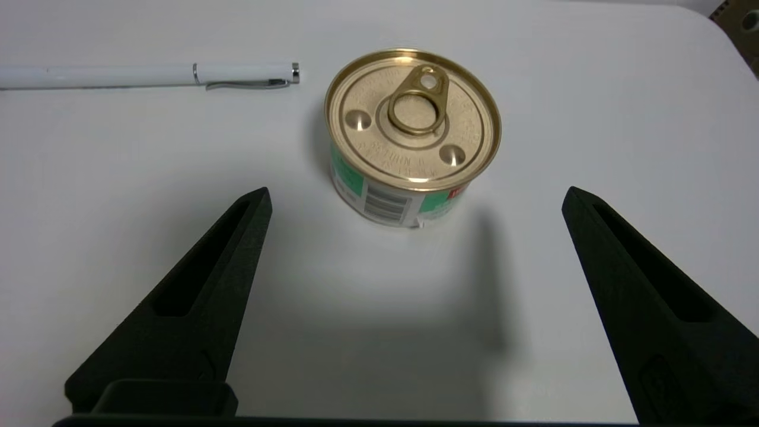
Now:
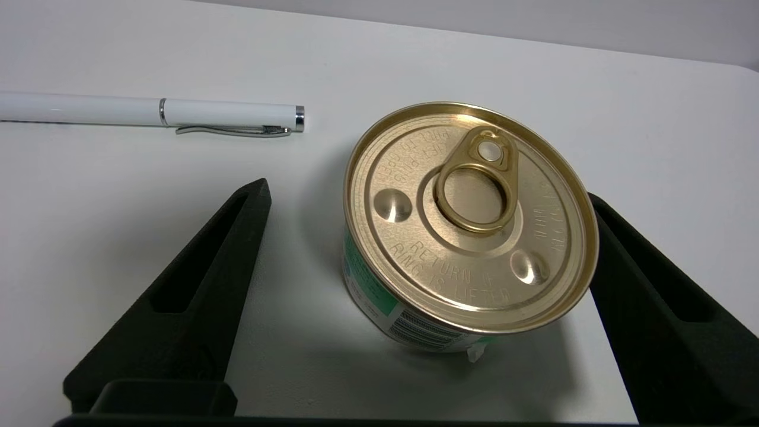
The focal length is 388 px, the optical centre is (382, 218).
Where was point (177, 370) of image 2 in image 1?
on the gripper
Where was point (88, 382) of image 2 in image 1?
on the gripper
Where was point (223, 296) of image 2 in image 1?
on the gripper
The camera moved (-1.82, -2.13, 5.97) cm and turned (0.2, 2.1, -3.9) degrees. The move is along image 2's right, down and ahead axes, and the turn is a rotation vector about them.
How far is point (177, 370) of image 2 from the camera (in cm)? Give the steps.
Match in image 1: it moves with the camera, so can't triangulate
Estimated depth ≈ 6.9 cm
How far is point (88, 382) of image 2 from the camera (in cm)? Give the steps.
Match in image 1: it moves with the camera, so can't triangulate
Estimated depth ≈ 6.4 cm
